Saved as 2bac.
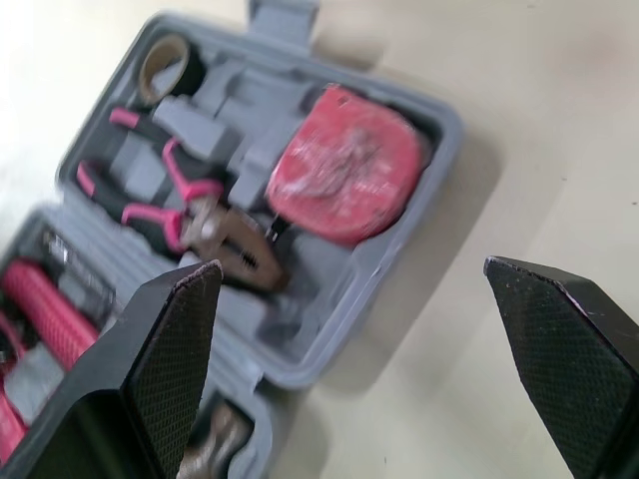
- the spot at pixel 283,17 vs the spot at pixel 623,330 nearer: the spot at pixel 623,330
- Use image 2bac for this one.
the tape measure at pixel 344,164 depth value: 14.3 cm
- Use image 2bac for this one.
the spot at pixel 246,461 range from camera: 14.4 cm
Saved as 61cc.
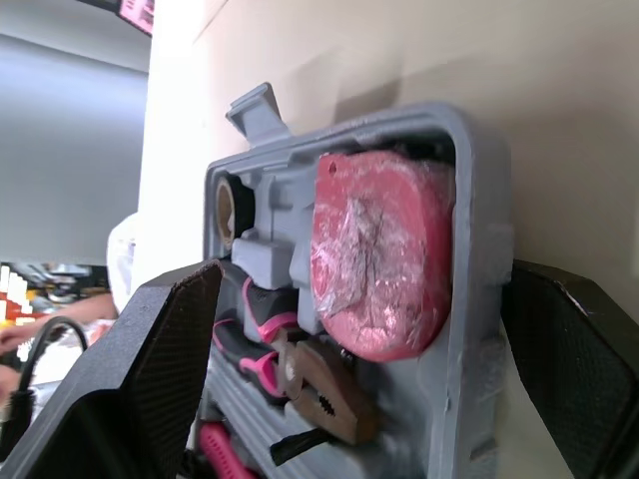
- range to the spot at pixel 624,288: 7.8 cm
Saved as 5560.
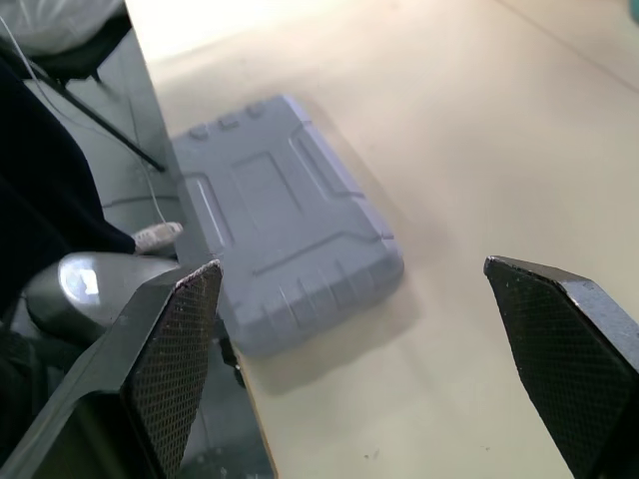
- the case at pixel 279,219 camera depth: 26.3 cm
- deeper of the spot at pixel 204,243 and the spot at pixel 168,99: the spot at pixel 168,99
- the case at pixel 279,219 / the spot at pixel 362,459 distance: 15.2 cm
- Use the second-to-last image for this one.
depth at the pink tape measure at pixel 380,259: 9.1 cm
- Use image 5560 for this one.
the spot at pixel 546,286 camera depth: 7.5 cm
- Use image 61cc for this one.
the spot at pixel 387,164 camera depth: 8.7 cm
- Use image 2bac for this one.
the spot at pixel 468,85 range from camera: 14.2 cm
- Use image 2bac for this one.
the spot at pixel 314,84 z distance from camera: 16.8 cm
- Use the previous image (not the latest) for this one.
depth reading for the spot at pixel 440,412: 8.0 cm
